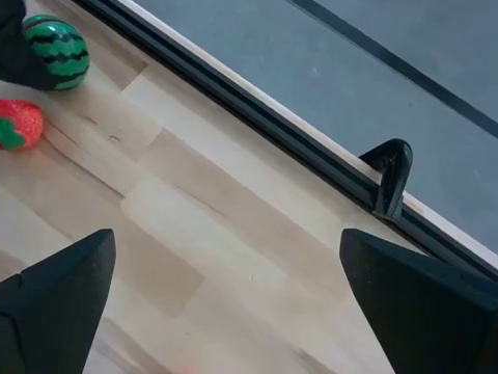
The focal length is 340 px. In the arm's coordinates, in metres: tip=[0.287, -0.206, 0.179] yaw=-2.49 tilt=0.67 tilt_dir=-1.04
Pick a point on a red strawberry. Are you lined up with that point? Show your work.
Red strawberry: at (10, 118)
Spot straight below the gripper: (197, 274)
Gap right in the image ~ -0.152 m
Gap up in the image ~ 0.115 m
Image right, in the arm's axes = (cos(yaw), sin(yaw)) = (cos(-2.49), sin(-2.49)) = (-0.795, -0.606)
Image up, in the arm's axes = (-sin(yaw), cos(yaw)) = (0.606, -0.795)
Move = gap right * image right + gap up * image up = -0.152 * (-0.795, -0.606) + 0.115 * (0.606, -0.795) = (0.191, 0.001) m
Target = tip + move = (0.287, -0.206) + (0.191, 0.001) = (0.478, -0.205) m
Distance to move = sqrt(0.191**2 + 0.001**2) = 0.191 m
Lined up (within 0.02 m)? 0.191 >= 0.02, so no
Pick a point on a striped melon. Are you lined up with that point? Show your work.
Striped melon: at (54, 36)
Spot straight below the gripper: (197, 274)
Gap right in the image ~ -0.124 m
Gap up in the image ~ 0.185 m
Image right, in the arm's axes = (cos(yaw), sin(yaw)) = (cos(-2.49), sin(-2.49)) = (-0.795, -0.606)
Image up, in the arm's axes = (-sin(yaw), cos(yaw)) = (0.606, -0.795)
Move = gap right * image right + gap up * image up = -0.124 * (-0.795, -0.606) + 0.185 * (0.606, -0.795) = (0.211, -0.072) m
Target = tip + move = (0.287, -0.206) + (0.211, -0.072) = (0.498, -0.278) m
Distance to move = sqrt(0.211**2 + (-0.072)**2) = 0.223 m
Lined up (within 0.02 m)? 0.223 >= 0.02, so no
